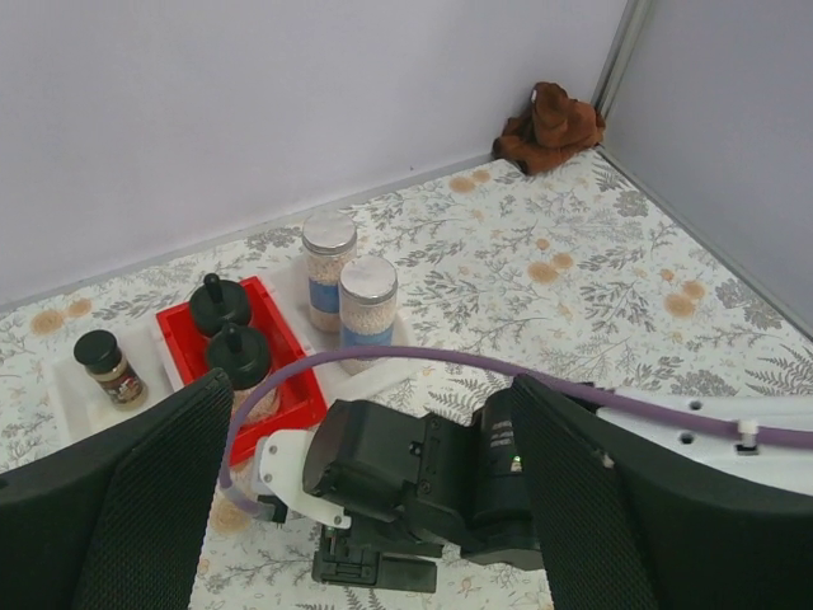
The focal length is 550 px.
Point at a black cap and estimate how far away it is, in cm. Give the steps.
Location: (217, 299)
Edges: (191, 311), (245, 293)
Span in pixels = sqrt((245 - 191)^2 + (311 - 293)^2) = 57 px
Real span: about 5.7 cm
Depth = focal length * real span / span in pixels = 550 * 5.7 / 57 = 55.0 cm
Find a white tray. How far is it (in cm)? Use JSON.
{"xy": [87, 413], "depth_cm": 60.5}
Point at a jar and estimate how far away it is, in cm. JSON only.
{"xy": [330, 235], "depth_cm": 57.0}
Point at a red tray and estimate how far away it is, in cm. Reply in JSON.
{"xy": [304, 407], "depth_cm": 57.3}
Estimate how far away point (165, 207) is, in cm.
71.5
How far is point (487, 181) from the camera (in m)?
0.87
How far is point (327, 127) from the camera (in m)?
0.74
